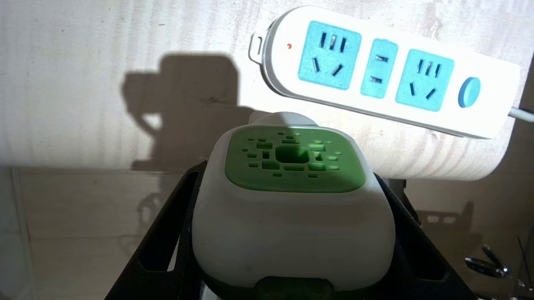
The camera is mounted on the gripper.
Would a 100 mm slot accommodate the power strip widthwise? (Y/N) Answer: Y.
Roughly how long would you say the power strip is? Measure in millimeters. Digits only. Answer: 183
